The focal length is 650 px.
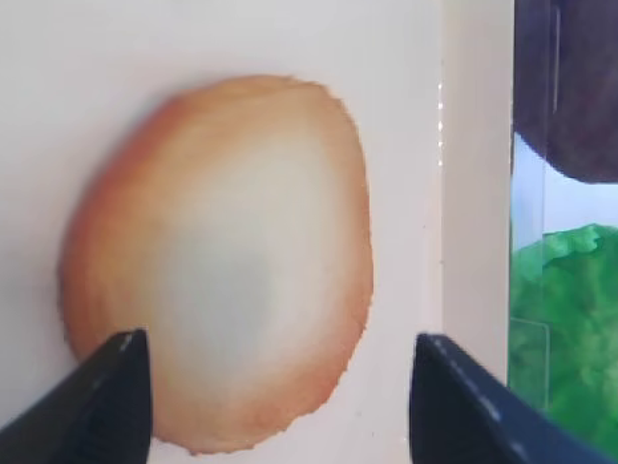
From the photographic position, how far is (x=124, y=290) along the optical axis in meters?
0.143

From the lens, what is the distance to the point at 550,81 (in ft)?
0.821

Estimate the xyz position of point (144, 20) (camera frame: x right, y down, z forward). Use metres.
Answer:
(-0.038, -0.049, 0.148)

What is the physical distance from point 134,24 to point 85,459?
99mm

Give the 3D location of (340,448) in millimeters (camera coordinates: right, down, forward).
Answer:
(11, 75, 231)

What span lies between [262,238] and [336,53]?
0.068 m

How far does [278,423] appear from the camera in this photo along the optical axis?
7.19 inches

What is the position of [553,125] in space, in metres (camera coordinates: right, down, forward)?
(0.094, -0.041, 0.256)

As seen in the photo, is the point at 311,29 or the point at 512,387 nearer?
the point at 311,29

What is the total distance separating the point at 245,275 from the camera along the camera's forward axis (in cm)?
16.3

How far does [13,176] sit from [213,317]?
0.056m

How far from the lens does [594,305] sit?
0.930ft

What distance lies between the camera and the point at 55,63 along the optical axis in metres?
0.135

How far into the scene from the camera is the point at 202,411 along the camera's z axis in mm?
161

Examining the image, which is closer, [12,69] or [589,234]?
[12,69]

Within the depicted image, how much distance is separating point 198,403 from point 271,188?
5.6 centimetres

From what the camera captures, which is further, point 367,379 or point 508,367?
point 508,367

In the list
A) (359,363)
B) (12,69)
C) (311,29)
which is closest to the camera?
(12,69)

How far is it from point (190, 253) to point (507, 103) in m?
0.139

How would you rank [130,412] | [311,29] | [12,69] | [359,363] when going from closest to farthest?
[130,412] < [12,69] < [311,29] < [359,363]

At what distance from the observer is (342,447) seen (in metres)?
0.231

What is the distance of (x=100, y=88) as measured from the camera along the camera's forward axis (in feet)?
0.469
